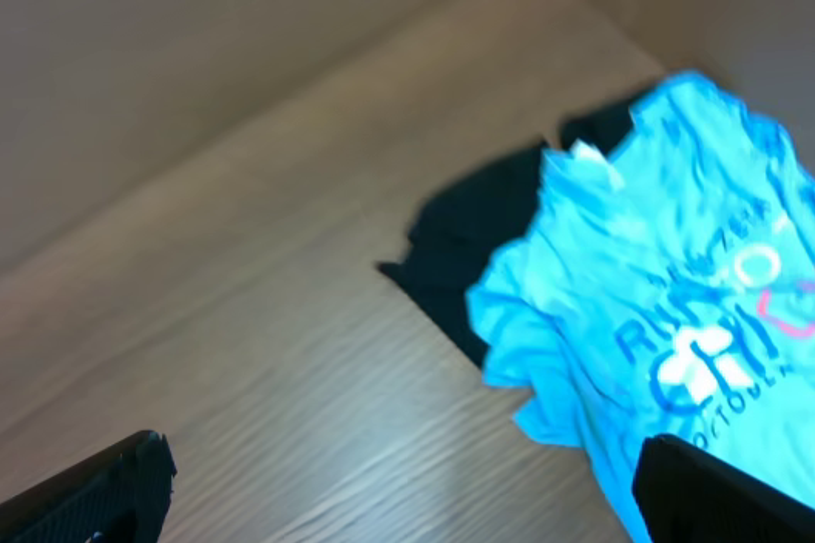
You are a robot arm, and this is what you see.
So is the light blue T-shirt seen at (x=687, y=306) left of the fingers, or right of them?
Answer:
right
Along the approach direction, how far must the gripper still advance to reach the black garment seen at (x=477, y=215) in centimetres? Just the number.
Answer:
38.1
How much more must the gripper move forward for its fingers to be level with the light blue T-shirt seen at (x=687, y=306) in centimetres? Just the number.
Answer:
30.2
Which way is the black garment seen at (x=477, y=215) from the fingertips, left or right, and how far in centimetres? Just the number. Use signs: + is right.
Answer:
+6.7
